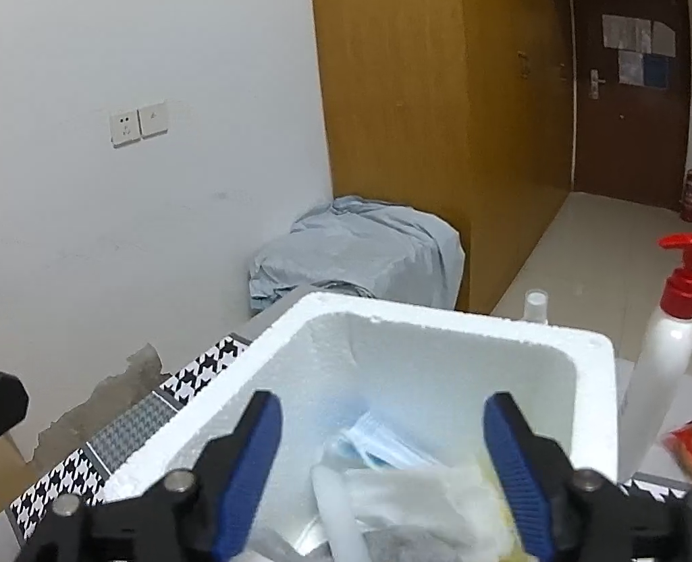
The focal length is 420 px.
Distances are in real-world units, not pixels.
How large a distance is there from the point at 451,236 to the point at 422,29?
703mm

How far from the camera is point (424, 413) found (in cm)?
23.4

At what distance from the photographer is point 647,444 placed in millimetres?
225

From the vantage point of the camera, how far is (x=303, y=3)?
4.186ft

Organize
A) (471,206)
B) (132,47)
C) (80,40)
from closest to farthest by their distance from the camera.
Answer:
(80,40), (132,47), (471,206)

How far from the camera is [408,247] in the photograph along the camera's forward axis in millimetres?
1260

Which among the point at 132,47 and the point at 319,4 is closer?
the point at 132,47

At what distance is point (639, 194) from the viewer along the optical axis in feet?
9.42

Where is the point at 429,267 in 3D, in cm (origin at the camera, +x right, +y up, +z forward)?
(26.2, 4.3, 128.4)

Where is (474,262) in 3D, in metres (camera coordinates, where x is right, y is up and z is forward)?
(0.469, 0.071, 1.468)

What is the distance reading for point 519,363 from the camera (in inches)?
7.54

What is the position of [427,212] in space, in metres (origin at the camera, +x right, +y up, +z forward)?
(0.290, 0.245, 1.449)

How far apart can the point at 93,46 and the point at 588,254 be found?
8.425 ft

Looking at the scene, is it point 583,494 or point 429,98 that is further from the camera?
point 429,98

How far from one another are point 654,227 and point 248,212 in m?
2.83

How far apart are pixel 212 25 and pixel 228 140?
1.250 ft

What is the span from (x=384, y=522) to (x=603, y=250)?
2584 mm

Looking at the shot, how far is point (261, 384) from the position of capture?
19.6cm

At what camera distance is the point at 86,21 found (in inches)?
29.14

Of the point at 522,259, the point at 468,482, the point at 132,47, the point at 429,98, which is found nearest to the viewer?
the point at 468,482

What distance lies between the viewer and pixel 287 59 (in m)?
1.30

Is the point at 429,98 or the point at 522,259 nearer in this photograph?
the point at 429,98

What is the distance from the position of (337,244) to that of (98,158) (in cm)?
78.7
